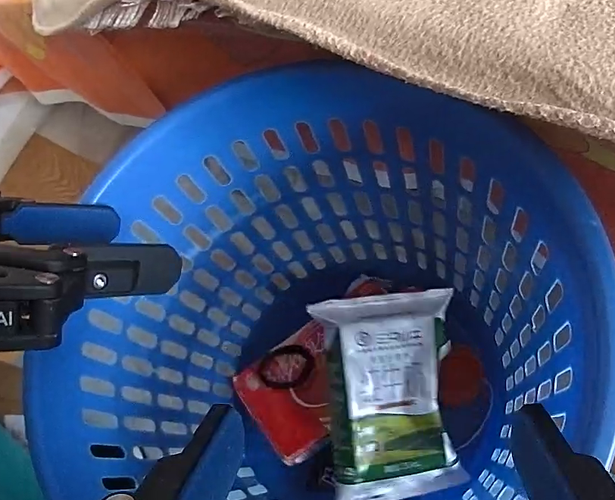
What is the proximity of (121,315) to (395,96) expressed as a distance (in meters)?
0.179

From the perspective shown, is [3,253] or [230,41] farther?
[230,41]

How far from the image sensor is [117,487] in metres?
0.188

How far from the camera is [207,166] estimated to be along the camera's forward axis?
0.785 feet

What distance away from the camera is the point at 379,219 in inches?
11.57

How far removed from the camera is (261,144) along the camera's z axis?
23.8cm

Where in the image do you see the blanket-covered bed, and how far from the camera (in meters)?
[538, 11], 0.109 meters

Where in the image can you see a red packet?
(288, 414)

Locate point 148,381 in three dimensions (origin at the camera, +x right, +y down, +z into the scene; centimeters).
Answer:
(-9.5, 7.5, 25.6)

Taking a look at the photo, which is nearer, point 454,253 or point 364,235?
point 454,253

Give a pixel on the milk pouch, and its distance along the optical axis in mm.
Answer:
(391, 399), 274 mm

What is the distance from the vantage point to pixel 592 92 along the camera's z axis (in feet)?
0.319

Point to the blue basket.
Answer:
(583,270)

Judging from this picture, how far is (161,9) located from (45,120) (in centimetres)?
71.3

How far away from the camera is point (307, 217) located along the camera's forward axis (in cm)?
29.9

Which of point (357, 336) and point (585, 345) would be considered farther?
point (357, 336)

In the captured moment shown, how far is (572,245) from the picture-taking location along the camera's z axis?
0.453 feet

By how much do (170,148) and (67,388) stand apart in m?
0.126

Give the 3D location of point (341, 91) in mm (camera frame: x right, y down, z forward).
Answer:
(13, -70, 198)

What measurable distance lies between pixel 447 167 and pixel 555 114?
10.6 cm

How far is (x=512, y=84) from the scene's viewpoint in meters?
0.110
